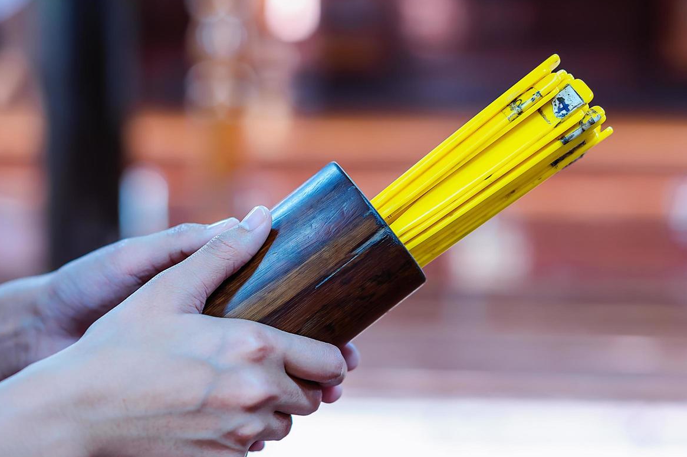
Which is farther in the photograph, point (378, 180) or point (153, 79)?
point (153, 79)

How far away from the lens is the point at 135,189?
347 centimetres

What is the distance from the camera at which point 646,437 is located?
1.10 m

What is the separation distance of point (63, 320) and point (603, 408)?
2.88 feet

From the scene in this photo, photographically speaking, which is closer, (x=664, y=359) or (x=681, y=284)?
(x=664, y=359)

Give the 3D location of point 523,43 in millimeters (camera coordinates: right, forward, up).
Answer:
(1618, 6911, 1658)

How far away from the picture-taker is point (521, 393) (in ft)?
4.29

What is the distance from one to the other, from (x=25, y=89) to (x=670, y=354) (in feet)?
20.6

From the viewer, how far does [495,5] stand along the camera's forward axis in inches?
271

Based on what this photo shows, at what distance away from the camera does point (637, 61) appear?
6.81 m

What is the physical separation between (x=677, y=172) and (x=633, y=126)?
5.22 ft

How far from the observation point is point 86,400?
0.48 m

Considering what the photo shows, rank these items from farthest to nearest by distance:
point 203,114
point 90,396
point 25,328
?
1. point 203,114
2. point 25,328
3. point 90,396

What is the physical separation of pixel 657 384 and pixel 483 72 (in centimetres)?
573

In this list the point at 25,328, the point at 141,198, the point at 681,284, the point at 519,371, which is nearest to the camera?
the point at 25,328

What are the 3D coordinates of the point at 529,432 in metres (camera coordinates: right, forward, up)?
(0.26, 1.10, -0.29)

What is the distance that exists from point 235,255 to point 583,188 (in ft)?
12.4

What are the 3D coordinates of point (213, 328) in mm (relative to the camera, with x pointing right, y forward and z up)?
(-86, 510, -66)

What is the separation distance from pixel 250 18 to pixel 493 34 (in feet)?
11.2

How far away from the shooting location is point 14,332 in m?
0.71

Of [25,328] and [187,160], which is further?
[187,160]

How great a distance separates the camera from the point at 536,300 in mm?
2123

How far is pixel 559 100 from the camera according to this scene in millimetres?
556
